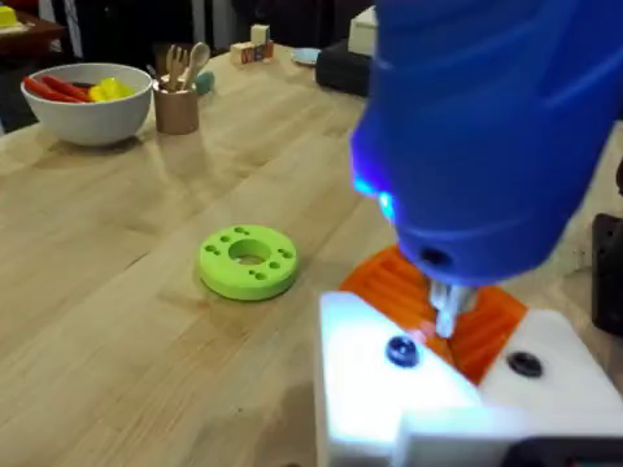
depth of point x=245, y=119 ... 71.1 cm
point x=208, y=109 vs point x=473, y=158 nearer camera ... point x=473, y=158
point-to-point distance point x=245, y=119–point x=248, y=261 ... 34.1 cm
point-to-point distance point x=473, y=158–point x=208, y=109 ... 68.7 cm
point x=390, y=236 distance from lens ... 49.6 cm
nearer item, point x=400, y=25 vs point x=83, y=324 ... point x=400, y=25
